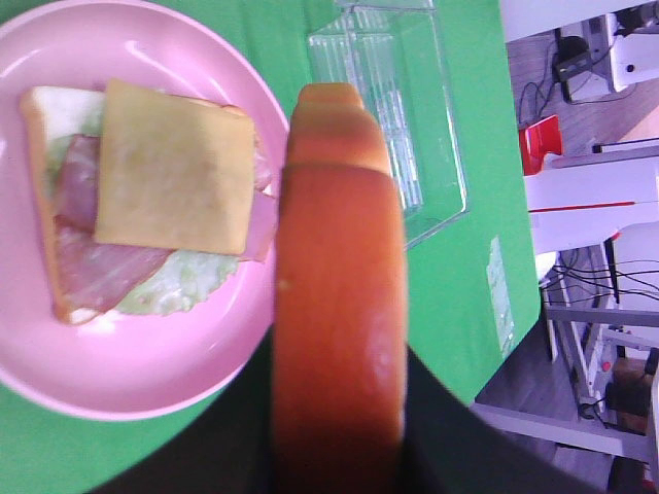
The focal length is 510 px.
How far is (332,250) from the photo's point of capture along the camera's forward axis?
0.222ft

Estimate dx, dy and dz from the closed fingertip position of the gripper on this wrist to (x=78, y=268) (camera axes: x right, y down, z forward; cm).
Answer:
(-11.1, -1.2, 10.8)

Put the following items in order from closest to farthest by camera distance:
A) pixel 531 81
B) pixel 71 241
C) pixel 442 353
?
pixel 71 241 < pixel 442 353 < pixel 531 81

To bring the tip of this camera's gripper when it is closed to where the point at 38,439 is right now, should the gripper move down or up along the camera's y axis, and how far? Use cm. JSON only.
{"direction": "down", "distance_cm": 7.0}

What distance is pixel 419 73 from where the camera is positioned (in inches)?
19.56

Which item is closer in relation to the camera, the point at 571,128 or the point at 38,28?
the point at 38,28

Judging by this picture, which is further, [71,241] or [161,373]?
[161,373]

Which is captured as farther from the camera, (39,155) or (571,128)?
(571,128)

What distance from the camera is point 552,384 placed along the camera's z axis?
9.733ft

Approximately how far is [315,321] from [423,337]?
463 millimetres

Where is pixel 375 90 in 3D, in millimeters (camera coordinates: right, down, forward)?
(43, -122, 461)

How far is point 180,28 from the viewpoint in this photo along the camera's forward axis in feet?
0.921

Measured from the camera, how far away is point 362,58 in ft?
1.478

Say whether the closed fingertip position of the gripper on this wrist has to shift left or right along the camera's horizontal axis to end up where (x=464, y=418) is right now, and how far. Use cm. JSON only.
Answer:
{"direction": "right", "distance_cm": 2.1}

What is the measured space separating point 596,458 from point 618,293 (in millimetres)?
1284

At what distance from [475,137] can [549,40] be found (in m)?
3.080

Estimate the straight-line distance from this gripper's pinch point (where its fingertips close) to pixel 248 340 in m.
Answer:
0.197

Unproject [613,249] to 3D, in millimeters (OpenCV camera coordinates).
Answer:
(2112, 186, 3791)

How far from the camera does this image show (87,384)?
0.793 feet

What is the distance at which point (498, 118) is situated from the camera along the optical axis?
0.672 meters

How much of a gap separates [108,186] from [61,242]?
1.31 inches

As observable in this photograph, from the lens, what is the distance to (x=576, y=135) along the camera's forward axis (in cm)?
351.6

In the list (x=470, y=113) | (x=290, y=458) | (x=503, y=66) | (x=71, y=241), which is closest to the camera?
(x=290, y=458)

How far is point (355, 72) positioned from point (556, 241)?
175.9cm

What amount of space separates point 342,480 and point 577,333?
11.665ft

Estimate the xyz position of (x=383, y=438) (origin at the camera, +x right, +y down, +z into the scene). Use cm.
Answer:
(0.7, 2.9, 6.8)

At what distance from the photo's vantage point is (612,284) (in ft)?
12.554
